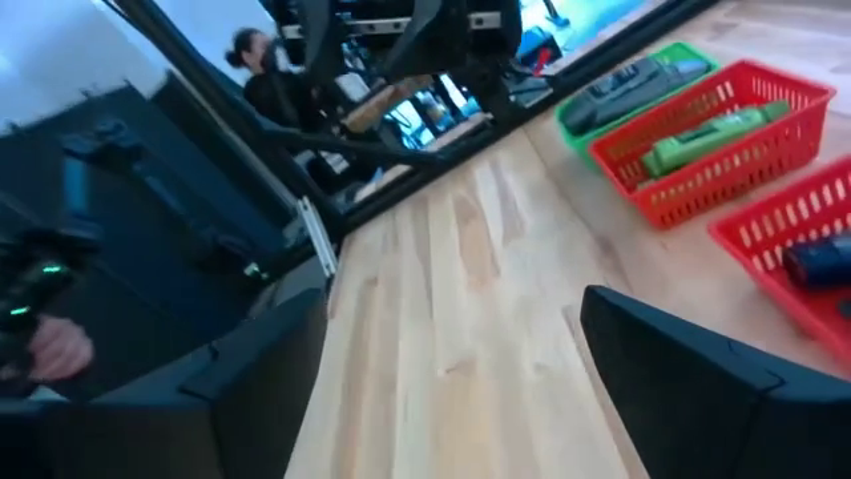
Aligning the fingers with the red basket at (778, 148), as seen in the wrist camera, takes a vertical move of 0.2 inches up.
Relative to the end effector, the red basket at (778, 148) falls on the right.
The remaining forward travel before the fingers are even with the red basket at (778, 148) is 9.1 inches.
